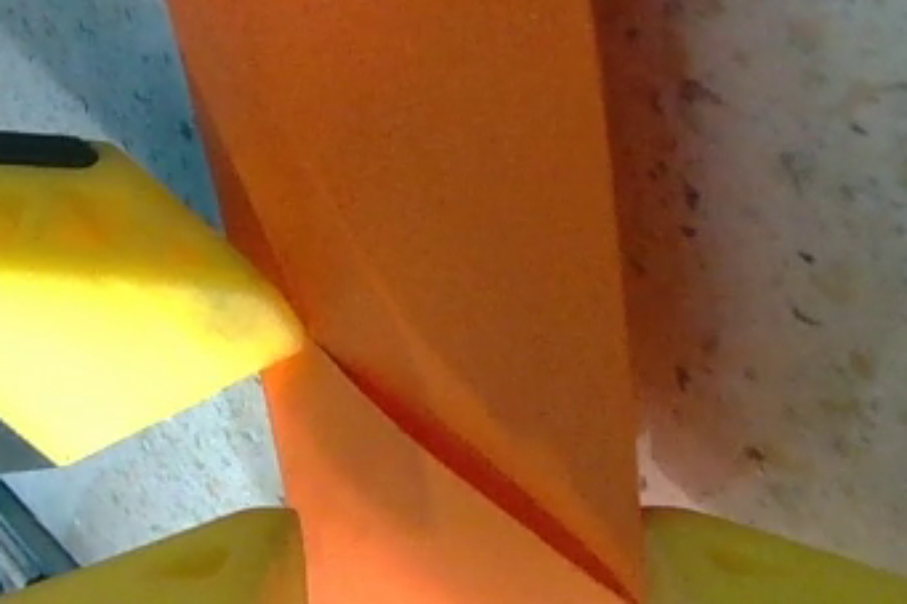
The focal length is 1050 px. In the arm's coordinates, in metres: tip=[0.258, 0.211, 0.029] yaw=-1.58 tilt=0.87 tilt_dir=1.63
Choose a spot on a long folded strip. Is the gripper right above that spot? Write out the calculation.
Long folded strip: at (365, 3)
Spot straight below the gripper: (571, 484)
Offset right in the picture ~ -0.033 m
Offset up in the picture ~ 0.040 m
Picture right, in the arm's axes = (cos(yaw), sin(yaw)) = (cos(-1.58), sin(-1.58)) = (-0.009, -1.000)
Picture up, in the arm's axes = (-sin(yaw), cos(yaw)) = (1.000, -0.009)
Move = offset right * picture right + offset up * picture up = -0.033 * (-0.009, -1.000) + 0.040 * (1.000, -0.009) = (0.040, 0.033) m
Target = tip + move = (0.258, 0.211) + (0.040, 0.033) = (0.298, 0.244) m
Distance to move = sqrt(0.040**2 + 0.033**2) = 0.052 m
Lined up (within 0.02 m)? 0.052 >= 0.02, so no
